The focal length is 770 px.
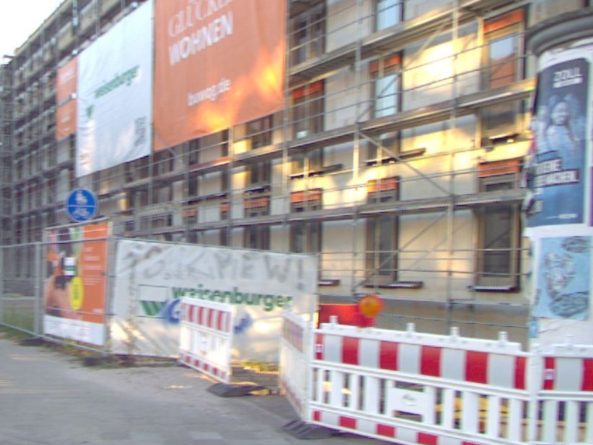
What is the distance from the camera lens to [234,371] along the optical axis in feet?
37.4

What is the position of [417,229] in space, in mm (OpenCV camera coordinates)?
(2852, 199, 20129)

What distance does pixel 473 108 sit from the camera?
1833 centimetres

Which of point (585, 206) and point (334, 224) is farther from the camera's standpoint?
point (334, 224)

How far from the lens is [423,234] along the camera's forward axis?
19.9 meters

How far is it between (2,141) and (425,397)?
1723 inches

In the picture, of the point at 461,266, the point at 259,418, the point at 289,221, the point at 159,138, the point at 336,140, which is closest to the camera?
the point at 259,418

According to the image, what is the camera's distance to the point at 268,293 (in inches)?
493

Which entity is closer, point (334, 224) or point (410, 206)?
point (410, 206)

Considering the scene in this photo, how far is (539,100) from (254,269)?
15.9 ft

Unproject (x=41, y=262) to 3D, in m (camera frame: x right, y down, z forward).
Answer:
(-4.94, 0.71, 14.47)

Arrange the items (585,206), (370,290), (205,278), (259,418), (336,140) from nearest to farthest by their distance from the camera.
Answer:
(259,418)
(585,206)
(205,278)
(370,290)
(336,140)

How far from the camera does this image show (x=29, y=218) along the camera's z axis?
1918 inches

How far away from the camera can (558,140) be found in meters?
9.04

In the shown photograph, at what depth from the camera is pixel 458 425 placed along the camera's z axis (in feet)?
24.8

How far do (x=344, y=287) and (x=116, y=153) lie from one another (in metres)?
15.2

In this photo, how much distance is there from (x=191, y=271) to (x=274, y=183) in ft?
43.3

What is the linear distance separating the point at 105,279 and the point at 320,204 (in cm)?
1169

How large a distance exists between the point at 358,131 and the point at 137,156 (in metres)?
16.0

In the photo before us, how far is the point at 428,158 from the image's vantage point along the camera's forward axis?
65.4 feet

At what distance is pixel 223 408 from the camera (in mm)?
8591

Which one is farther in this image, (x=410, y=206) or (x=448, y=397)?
(x=410, y=206)

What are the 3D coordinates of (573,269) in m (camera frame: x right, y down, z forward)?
(2.80, 0.50, 8.89)
